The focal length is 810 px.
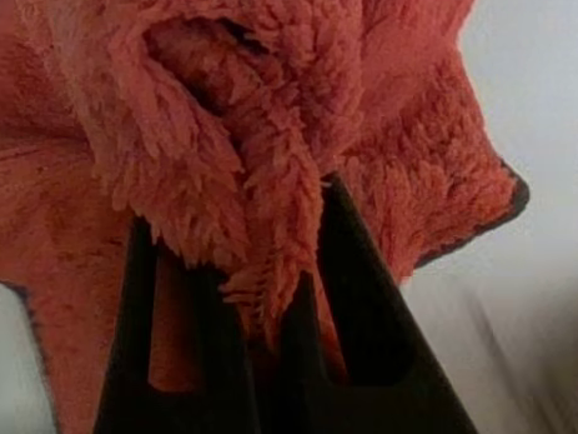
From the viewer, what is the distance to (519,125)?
327 mm

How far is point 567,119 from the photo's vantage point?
33.2cm

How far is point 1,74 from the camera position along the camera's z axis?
0.117 meters

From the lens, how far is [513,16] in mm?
303

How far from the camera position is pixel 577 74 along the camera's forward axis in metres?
0.322

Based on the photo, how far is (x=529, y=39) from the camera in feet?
1.016

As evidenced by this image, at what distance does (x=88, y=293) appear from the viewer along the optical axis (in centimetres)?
11.5

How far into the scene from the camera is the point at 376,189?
4.88 inches
